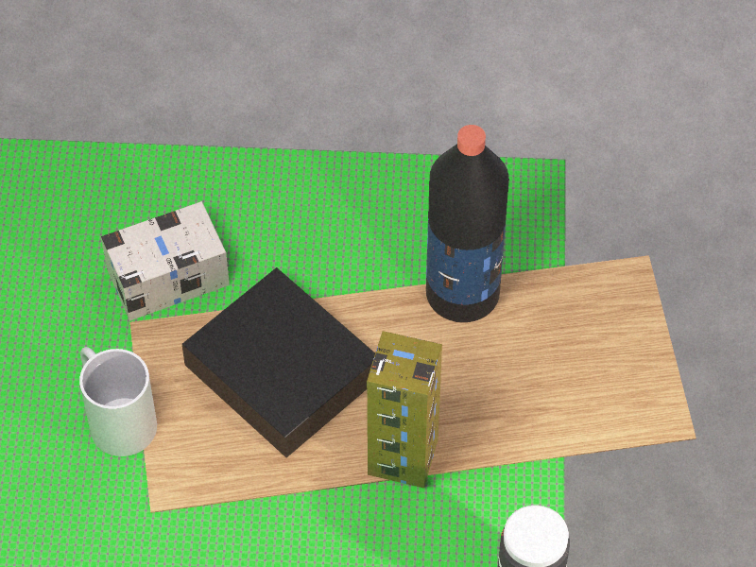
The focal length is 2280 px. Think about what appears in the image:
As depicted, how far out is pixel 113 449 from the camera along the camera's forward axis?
258.4 cm

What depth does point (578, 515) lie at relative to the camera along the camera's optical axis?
11.109ft

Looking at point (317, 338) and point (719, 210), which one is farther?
point (719, 210)

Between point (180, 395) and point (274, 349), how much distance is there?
0.124 m

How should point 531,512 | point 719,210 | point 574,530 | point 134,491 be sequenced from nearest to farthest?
point 531,512 → point 134,491 → point 574,530 → point 719,210

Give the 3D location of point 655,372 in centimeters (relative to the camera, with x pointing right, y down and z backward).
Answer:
(32.2, 10.4, -265.5)

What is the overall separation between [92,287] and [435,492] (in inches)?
19.26

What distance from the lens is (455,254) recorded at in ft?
8.444

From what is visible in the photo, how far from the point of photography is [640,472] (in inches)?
134.82

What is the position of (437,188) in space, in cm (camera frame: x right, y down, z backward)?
(6.5, -10.4, -250.5)

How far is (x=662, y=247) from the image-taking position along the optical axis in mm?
3643

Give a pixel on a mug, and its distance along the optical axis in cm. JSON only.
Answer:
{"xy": [117, 401], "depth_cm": 263.1}

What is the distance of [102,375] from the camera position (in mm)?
2577

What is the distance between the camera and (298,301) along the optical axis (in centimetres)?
265.0

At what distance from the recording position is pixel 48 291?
107.06 inches

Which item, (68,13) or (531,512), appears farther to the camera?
(68,13)

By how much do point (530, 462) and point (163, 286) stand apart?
0.474 meters

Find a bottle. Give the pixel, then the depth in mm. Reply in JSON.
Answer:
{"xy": [466, 229], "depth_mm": 2527}

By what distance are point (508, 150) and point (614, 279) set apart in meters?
1.045
